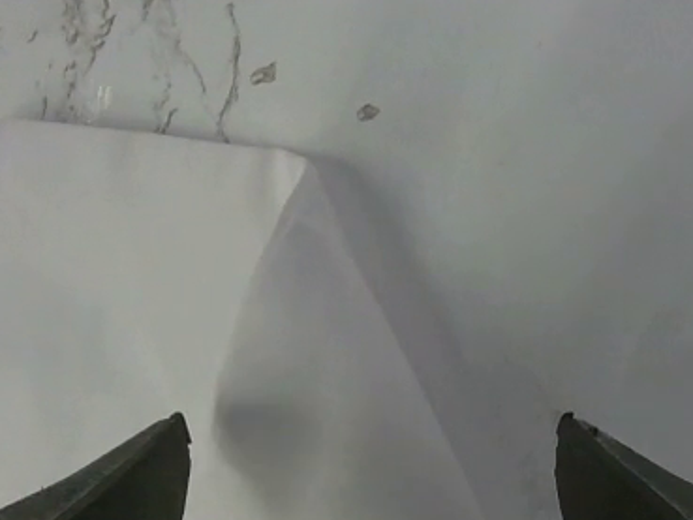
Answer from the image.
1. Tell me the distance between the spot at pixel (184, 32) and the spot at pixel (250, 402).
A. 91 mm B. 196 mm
A
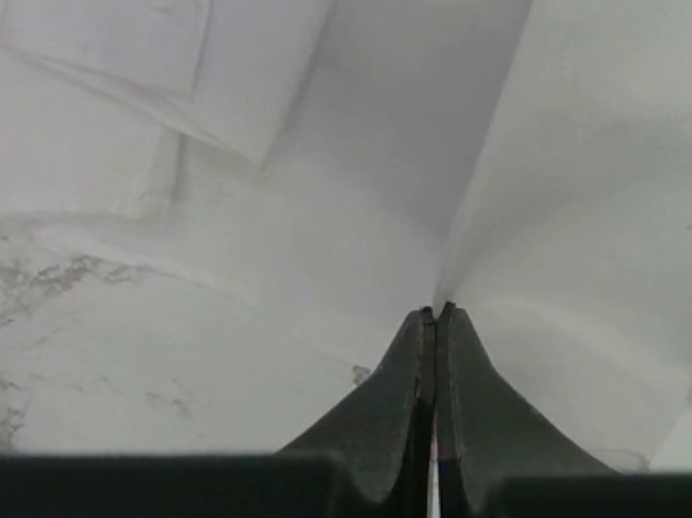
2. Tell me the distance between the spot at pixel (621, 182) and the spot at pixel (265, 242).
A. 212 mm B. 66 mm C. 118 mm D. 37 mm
C
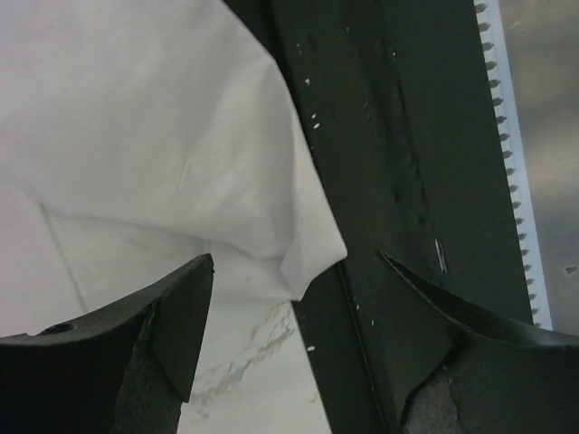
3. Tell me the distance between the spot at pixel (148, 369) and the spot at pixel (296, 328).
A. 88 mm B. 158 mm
B
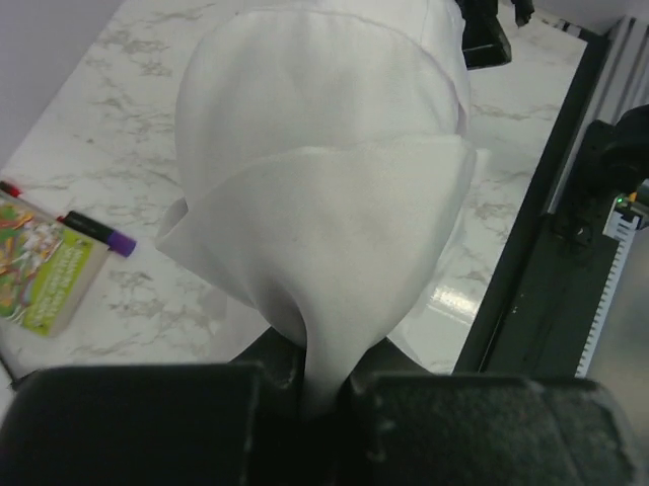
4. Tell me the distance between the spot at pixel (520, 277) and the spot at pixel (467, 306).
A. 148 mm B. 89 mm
B
